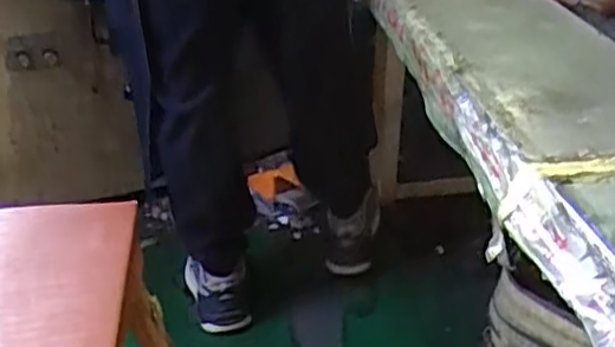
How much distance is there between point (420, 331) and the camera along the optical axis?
1481 mm

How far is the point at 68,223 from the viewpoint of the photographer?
890 mm

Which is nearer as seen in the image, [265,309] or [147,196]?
[265,309]

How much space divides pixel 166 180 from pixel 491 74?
0.873m

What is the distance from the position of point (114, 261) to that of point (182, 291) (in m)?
0.708

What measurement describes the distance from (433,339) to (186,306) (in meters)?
0.478

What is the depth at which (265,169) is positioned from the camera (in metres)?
1.712

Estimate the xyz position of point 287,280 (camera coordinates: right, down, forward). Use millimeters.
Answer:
(-38, 208, 1512)

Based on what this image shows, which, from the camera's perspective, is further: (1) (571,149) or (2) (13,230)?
(2) (13,230)

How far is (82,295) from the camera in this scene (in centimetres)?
80.8

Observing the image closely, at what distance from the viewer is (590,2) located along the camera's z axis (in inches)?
44.34

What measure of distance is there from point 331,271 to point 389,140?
31.6 cm

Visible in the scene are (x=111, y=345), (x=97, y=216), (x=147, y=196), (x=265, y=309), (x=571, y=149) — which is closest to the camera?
(x=571, y=149)

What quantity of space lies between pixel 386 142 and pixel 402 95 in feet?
0.386

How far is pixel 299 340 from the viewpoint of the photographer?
56.93 inches

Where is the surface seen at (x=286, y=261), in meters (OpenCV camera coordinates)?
(-0.040, 0.174, 1.533)

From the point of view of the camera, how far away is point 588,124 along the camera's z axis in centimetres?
73.7

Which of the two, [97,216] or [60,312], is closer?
[60,312]

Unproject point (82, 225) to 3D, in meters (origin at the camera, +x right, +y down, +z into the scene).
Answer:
(-0.258, 0.060, 0.906)

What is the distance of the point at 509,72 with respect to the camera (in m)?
0.838

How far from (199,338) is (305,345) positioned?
0.647 ft

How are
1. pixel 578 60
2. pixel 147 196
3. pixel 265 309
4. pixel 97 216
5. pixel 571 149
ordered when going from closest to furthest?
pixel 571 149
pixel 578 60
pixel 97 216
pixel 265 309
pixel 147 196

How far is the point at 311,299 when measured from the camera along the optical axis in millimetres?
1503
